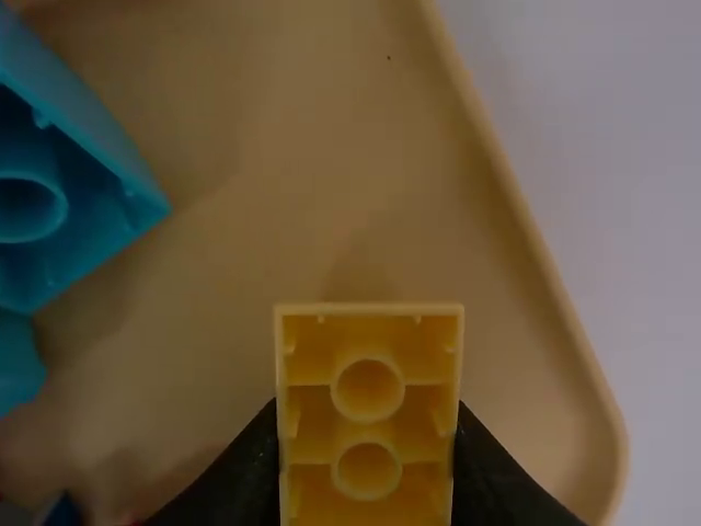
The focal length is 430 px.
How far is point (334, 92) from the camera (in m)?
0.084
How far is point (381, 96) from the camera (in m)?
0.085
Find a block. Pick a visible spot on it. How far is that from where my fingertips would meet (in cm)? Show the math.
Where the fingertips would meet: pixel (362, 422), depth ≈ 9.5 cm
Block: pixel (368, 372), depth ≈ 7.9 cm
Ahead = object depth − fingertip depth = 7.9 − 9.5 = -1.6 cm
Right of the fingertips ≈ 0.1 cm
Down from the fingertips ≈ -1.5 cm
Distance = √(ahead² + right² + down²) = √((-1.6)² + 0.1² + (-1.5)²) = 2.2 cm
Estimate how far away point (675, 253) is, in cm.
11.0
